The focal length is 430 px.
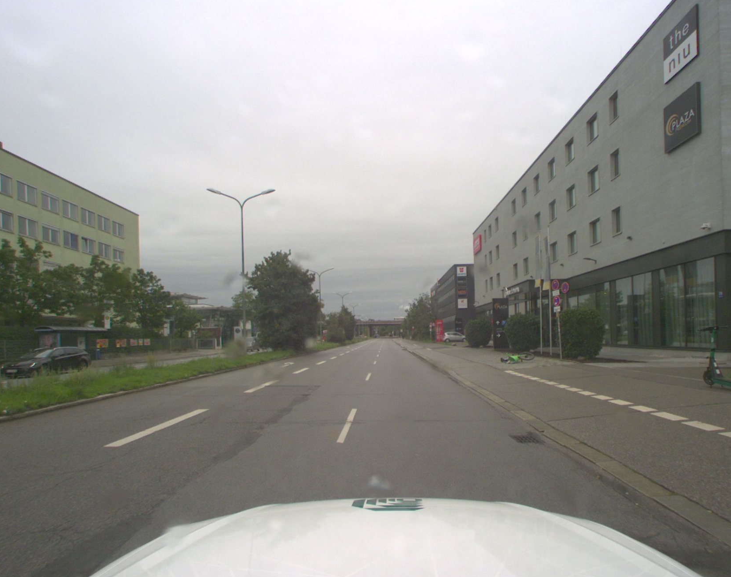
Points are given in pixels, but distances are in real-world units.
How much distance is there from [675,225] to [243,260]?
74.0 ft

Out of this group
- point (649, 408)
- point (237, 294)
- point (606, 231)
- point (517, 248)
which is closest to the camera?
point (649, 408)

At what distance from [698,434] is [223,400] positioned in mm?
9290

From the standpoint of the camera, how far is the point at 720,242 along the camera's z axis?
53.8 feet

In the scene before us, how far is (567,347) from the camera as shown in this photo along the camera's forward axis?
18927 millimetres

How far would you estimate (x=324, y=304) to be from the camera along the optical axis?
41.0 metres

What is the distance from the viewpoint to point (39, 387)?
1044 centimetres

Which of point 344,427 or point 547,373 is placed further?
point 547,373

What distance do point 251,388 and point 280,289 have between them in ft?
69.8

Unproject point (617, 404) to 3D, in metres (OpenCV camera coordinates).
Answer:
(4.72, 2.13, 7.64)

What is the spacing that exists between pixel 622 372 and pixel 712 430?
7001 mm

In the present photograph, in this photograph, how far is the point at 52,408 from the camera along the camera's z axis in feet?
29.9

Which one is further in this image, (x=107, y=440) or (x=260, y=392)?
(x=260, y=392)

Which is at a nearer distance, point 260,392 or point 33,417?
point 33,417

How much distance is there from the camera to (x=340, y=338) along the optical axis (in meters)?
69.0

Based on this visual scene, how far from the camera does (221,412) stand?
28.5 ft

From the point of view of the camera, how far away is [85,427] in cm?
745

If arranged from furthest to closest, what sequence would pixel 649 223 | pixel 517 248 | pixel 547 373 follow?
pixel 517 248 → pixel 649 223 → pixel 547 373

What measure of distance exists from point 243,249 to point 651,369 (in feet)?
72.5

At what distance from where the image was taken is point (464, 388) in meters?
11.7

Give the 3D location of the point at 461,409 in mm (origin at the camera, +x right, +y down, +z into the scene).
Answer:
(1951, 2432, 8388)

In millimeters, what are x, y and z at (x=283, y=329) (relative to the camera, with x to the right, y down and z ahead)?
(-6294, 3204, 33338)

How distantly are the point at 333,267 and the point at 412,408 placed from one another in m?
49.7
